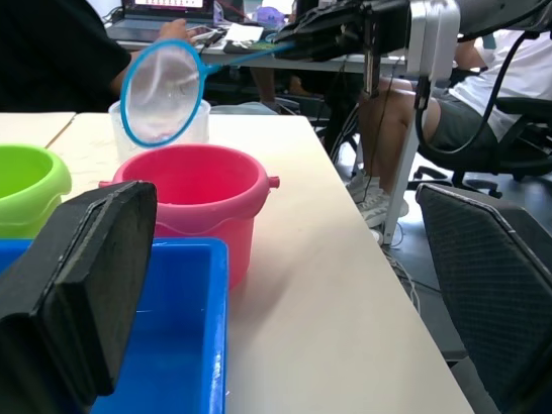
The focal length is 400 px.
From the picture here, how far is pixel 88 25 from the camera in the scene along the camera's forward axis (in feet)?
2.812

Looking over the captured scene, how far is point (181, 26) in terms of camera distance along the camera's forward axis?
35.76 inches

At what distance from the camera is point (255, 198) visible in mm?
268

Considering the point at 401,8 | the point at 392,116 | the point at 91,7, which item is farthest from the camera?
the point at 392,116

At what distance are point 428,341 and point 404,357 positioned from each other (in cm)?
2.6

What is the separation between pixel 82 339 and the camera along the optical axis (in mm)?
61

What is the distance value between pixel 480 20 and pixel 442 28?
7.7cm

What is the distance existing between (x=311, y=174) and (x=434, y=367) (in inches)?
10.24

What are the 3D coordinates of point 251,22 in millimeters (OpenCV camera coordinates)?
(-87, -634, 1376)

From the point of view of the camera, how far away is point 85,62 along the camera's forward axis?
858 mm

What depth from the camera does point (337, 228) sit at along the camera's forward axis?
398 millimetres

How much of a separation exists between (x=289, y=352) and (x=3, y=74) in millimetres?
923

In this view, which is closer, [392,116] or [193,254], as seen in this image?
[193,254]

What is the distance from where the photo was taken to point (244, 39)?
3.798 feet

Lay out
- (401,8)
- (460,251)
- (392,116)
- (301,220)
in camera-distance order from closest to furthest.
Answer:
(460,251)
(401,8)
(301,220)
(392,116)

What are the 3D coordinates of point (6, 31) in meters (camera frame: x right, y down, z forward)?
(-0.573, -0.373, 0.830)

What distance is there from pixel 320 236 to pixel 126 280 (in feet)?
1.048

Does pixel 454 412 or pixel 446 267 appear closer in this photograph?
pixel 446 267

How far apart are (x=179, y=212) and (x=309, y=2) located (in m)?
1.187

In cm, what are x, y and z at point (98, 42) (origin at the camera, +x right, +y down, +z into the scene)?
(-39.2, -36.2, 86.9)

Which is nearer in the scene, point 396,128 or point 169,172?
point 169,172

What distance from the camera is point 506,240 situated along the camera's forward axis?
0.068 metres

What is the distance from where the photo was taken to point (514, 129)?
123.7 centimetres
